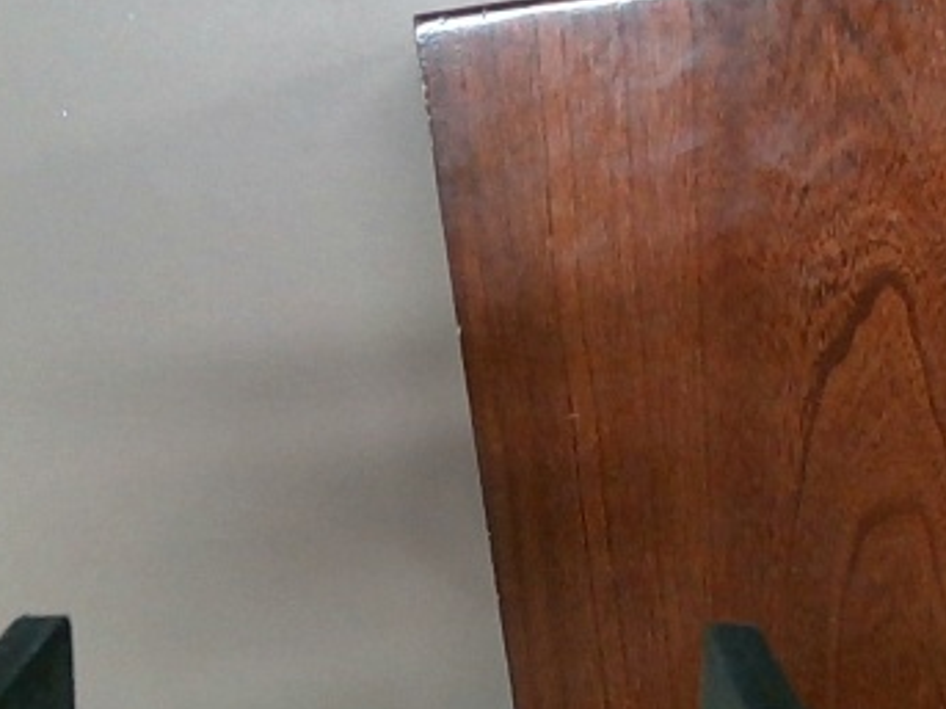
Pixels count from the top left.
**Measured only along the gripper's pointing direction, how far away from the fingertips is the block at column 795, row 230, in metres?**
0.22

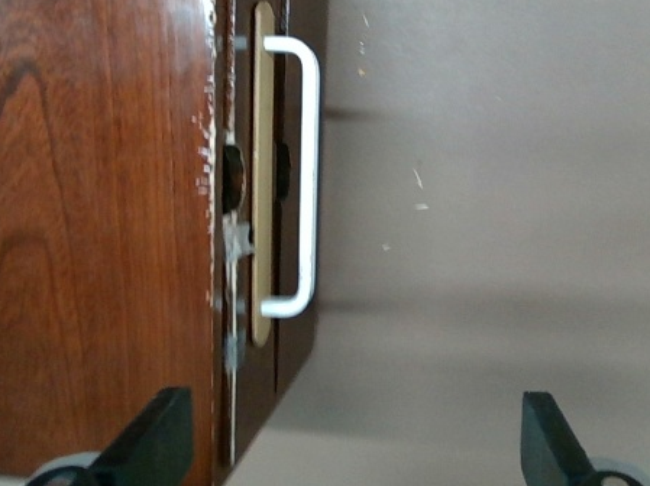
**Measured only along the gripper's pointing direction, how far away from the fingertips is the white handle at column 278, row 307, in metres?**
0.17

